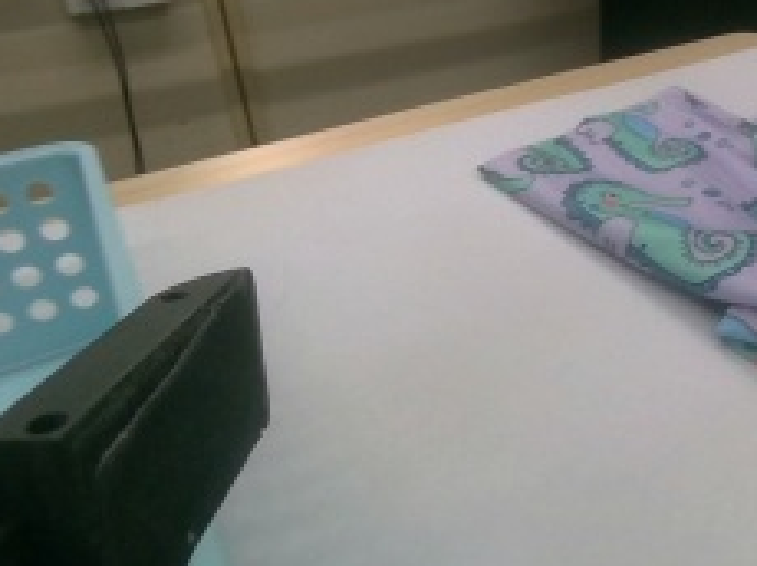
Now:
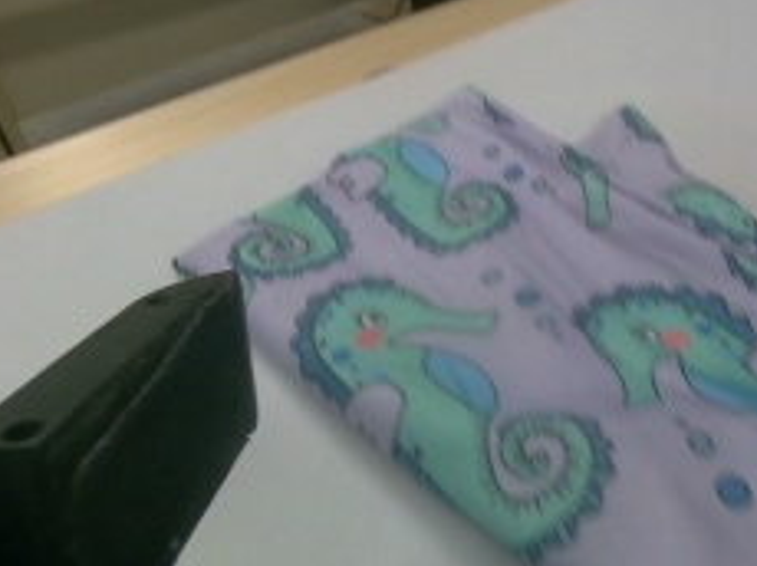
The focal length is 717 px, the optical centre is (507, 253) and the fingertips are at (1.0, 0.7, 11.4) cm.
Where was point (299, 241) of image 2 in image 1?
[559, 161]
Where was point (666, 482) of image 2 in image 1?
out of view
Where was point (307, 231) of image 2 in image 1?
[564, 157]
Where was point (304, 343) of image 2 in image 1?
[570, 201]
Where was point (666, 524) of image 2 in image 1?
out of view
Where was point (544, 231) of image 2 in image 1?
[723, 166]
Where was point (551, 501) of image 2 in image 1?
[724, 261]
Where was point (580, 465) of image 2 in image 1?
[743, 247]
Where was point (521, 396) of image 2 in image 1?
[707, 226]
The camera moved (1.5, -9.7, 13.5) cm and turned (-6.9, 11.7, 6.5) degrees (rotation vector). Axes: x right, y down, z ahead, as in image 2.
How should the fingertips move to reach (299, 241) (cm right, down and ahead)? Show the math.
In image 1: (559, 161)
Lens distortion: small
Corrected for the turn = (559, 161) rotated by (6.9, -11.7, -6.5) degrees = (395, 73)
Parallax in y = 73 − 241 = -168 px
Pixels from centre = 73 − 253 = -180 px
Depth = (focal length × move down − pixels from centre × move ahead) ÷ parallax = (717 × (-9.7) − (-180) × 13.5) ÷ (-168) = (-6954.9 − (-2430)) ÷ (-168) = -4524.9 ÷ (-168) = 26.9 cm
Right of the camera = (x − centre x) × depth ÷ focal length = (299 − 507) × 26.9 ÷ 717 = -7.8 cm
Down from the camera = (y − centre y) × depth ÷ focal length = (241 − 253) × 26.9 ÷ 717 = -0.5 cm
From the fingertips = (right, down, depth) − fingertips = (-7.8, -0.5, 26.9) − (1.0, 0.7, 11.4) = (-8.8, -1.2, 15.5) cm
Between the fingers? no
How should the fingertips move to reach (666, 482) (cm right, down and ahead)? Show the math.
In image 1: out of view, so can't triangulate
Depth by eye ≈ 16.3 cm
Right of the camera = (x − centre x) × depth ÷ focal length = (666 − 507) × 16.3 ÷ 717 = 3.6 cm
Down from the camera = (y − centre y) × depth ÷ focal length = (482 − 253) × 16.3 ÷ 717 = 5.2 cm
From the fingertips = (right, down, depth) − fingertips = (3.6, 5.2, 16.3) − (1.0, 0.7, 11.4) = (2.6, 4.5, 4.9) cm
Between the fingers? no
